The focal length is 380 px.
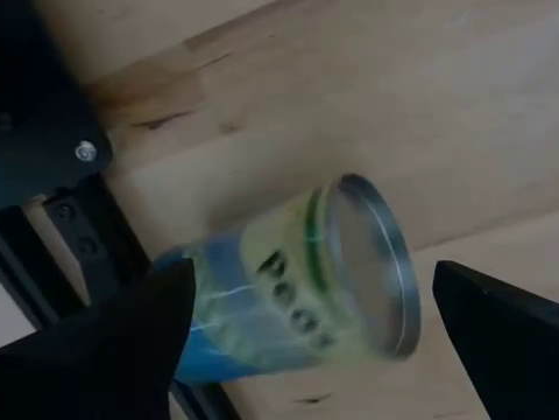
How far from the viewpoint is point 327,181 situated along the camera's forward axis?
198 millimetres

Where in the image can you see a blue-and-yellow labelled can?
[296, 296]

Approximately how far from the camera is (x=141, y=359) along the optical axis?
0.245 feet

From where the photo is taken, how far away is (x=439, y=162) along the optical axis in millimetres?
189

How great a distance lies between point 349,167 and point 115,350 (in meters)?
0.151

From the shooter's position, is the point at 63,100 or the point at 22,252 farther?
the point at 22,252

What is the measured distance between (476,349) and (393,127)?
12.2cm

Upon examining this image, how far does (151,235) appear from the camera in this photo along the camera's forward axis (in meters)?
0.219

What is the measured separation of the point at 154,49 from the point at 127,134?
0.148 ft

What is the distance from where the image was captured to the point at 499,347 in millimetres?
79

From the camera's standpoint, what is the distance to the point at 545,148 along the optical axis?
0.182m

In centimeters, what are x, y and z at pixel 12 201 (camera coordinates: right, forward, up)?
(-13.7, 19.4, 0.4)

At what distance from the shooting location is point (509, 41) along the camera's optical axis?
0.540ft

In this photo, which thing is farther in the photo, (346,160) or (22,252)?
(22,252)

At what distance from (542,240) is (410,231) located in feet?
0.237

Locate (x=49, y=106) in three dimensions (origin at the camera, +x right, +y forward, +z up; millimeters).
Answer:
(-105, 173, 47)

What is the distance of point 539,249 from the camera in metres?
0.205

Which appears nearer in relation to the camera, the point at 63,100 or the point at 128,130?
the point at 63,100
